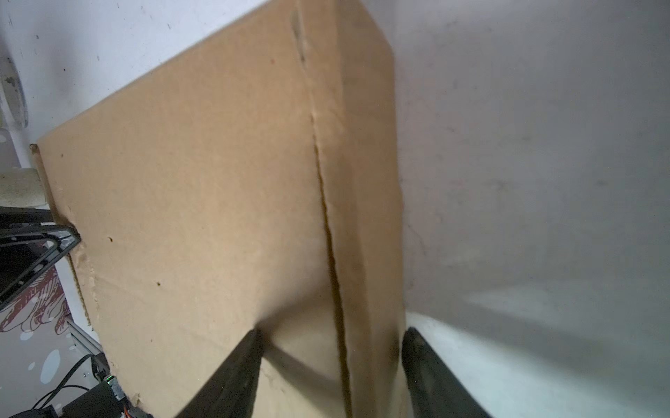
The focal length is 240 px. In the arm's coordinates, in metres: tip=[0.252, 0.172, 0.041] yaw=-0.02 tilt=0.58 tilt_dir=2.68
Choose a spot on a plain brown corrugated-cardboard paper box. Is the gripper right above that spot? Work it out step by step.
Plain brown corrugated-cardboard paper box: at (222, 180)
Spot straight below the gripper: (331, 339)
Offset right in the image ≈ -0.030 m
Offset up in the image ≈ 0.060 m
Image right, in the arm's axes = (cos(yaw), sin(yaw)) = (cos(-0.02), sin(-0.02)) = (1.000, -0.020)
Image up, in the arm's axes = (-sin(yaw), cos(yaw)) = (0.020, 1.000)
Move = offset right × image right + offset up × image up = -0.030 × (1.000, -0.020) + 0.060 × (0.020, 1.000) = (-0.029, 0.061) m
Goal = tip + move = (0.252, 0.172) + (-0.029, 0.061) = (0.223, 0.233) m
Distance to move = √((-0.029)² + 0.061²) = 0.068 m
Lined up (within 0.02 m)? 0.068 ≥ 0.02, so no
